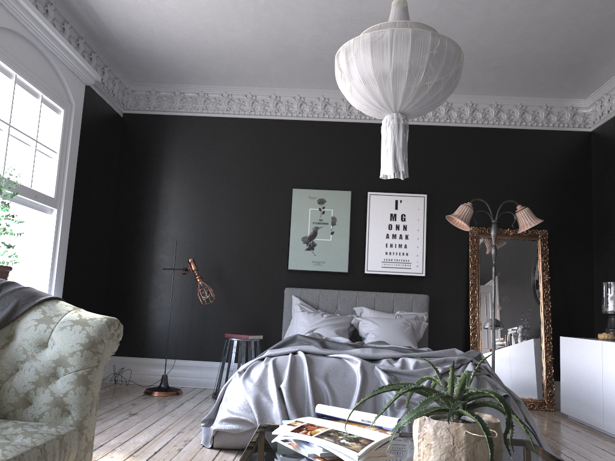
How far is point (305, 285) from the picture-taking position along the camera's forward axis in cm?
678

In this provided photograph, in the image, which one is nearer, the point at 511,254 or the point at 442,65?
the point at 442,65

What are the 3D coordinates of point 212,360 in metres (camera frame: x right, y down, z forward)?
(-1.19, 1.50, 6.69)

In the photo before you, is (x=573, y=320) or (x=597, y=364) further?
(x=573, y=320)

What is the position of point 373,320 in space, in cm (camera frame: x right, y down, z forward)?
(75, 91, 609)

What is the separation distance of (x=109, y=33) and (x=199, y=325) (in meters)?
3.55

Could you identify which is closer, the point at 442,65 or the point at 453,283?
the point at 442,65

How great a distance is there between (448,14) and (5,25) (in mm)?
3892

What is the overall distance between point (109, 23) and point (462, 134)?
14.5ft

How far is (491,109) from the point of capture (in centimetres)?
693

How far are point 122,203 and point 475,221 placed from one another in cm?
446

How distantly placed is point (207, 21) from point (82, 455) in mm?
4361

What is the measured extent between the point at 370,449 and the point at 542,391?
556 centimetres

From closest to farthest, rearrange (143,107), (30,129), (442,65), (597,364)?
(442,65)
(30,129)
(597,364)
(143,107)

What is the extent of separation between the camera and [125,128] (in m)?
7.12

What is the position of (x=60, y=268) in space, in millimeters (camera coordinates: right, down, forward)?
(-2497, 278, 5380)

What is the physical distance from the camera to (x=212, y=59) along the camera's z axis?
20.7ft

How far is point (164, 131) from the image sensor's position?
23.3 feet

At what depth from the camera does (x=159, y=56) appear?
20.6ft

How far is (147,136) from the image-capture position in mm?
7095

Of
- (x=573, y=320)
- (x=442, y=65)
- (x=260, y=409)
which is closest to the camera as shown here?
(x=442, y=65)

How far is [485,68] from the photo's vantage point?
616 cm

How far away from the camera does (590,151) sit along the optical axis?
6895mm
